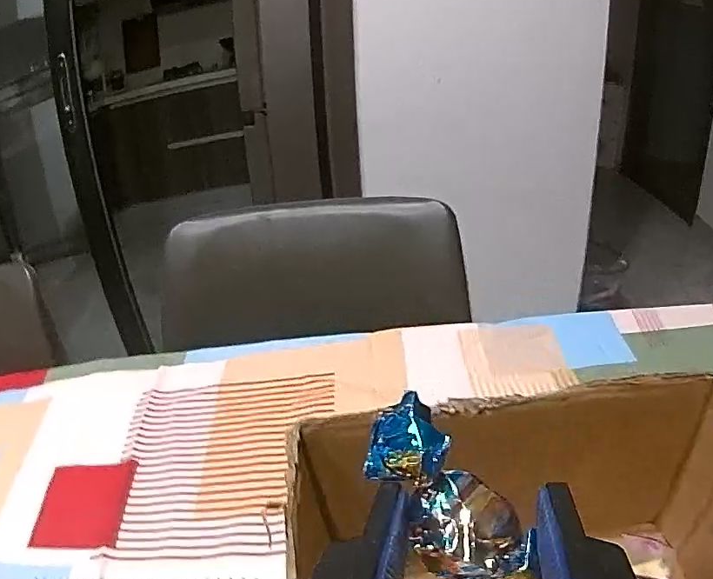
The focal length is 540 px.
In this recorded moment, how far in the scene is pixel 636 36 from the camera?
2786mm

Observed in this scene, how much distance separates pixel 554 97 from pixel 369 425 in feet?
3.783

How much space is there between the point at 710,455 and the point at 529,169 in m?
1.114

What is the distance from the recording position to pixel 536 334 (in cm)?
53.7

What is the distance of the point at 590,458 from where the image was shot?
26.4 centimetres

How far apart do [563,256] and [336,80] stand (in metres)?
0.762

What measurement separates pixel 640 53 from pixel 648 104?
35.3cm

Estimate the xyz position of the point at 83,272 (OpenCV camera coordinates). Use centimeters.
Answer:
(-92.6, -8.3, 163.3)

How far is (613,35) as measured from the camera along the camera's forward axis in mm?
2853

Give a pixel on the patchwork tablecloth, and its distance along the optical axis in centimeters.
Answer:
(45, 511), 39.8 centimeters

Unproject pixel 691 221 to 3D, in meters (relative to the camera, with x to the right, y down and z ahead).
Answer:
(1.749, -0.419, 2.432)

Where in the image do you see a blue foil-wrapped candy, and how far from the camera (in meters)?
[467,533], 0.105 meters

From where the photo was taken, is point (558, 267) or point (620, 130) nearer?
point (558, 267)

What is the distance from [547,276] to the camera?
1.414m

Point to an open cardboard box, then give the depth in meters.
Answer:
(654, 433), 0.256 meters

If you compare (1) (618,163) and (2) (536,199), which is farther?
(1) (618,163)

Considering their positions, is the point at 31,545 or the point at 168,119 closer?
the point at 31,545

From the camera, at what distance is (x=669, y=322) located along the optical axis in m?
0.530

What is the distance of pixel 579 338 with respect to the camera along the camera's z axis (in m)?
0.522

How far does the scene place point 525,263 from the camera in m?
1.397
